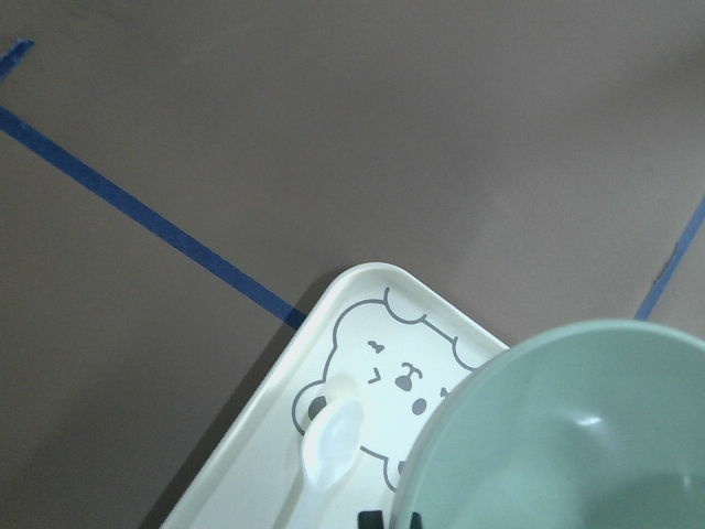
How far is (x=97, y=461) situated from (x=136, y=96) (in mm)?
194

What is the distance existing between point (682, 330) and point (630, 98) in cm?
16.8

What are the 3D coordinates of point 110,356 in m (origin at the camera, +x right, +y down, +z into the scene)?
(-0.128, 0.047, 0.270)

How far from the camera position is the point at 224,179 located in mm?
285

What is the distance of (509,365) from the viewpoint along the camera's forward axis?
184 mm

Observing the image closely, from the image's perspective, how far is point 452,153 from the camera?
1.051ft

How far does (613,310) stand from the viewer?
350mm

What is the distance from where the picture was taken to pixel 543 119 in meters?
0.337

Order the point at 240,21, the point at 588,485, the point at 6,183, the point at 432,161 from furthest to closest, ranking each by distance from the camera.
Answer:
the point at 432,161 > the point at 240,21 > the point at 6,183 > the point at 588,485

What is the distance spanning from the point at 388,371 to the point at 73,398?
171 millimetres

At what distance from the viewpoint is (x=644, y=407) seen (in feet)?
0.629

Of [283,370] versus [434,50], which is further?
[434,50]

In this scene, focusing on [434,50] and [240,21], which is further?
[434,50]

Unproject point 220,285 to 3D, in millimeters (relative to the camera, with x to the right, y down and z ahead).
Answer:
(-73, 10, 284)

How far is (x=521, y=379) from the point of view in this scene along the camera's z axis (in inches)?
7.29

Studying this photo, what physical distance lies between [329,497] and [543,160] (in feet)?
0.817

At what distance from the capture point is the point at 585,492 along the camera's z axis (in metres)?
0.196

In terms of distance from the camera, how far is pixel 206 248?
283 millimetres

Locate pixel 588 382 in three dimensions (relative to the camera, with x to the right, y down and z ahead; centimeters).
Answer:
(8.8, 4.3, 19.0)

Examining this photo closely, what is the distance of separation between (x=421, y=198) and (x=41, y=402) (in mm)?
237

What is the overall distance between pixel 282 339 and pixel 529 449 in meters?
0.147

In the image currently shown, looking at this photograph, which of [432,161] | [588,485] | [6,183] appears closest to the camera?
[588,485]
